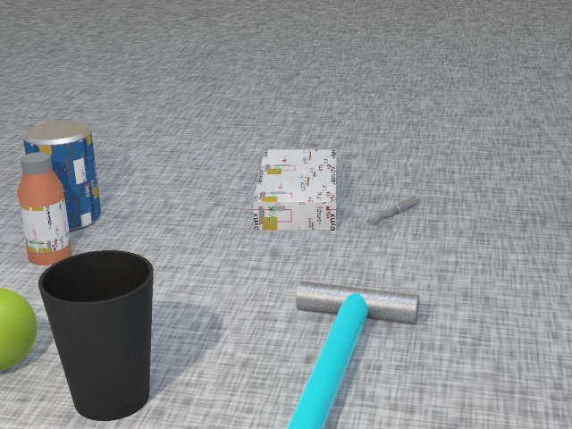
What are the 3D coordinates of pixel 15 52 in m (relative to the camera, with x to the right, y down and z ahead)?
(-0.546, -0.328, 1.769)

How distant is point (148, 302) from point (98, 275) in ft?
0.215

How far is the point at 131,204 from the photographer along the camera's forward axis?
3.462 feet

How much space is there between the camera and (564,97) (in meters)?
1.404

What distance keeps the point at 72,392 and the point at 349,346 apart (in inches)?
8.87

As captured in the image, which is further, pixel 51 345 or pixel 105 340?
pixel 51 345

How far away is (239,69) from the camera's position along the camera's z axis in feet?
5.281

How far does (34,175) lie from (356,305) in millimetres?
354

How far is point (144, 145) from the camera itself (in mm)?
1246

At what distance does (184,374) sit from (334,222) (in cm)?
30.4

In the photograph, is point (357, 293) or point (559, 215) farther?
point (559, 215)

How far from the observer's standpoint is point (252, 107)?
1395mm

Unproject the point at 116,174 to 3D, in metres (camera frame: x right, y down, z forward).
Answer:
(-0.221, -0.052, 1.144)

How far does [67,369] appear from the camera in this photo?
66.1 centimetres

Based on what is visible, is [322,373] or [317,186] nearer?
[322,373]

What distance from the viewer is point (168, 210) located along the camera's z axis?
1.036 m

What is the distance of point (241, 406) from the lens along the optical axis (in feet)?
2.257
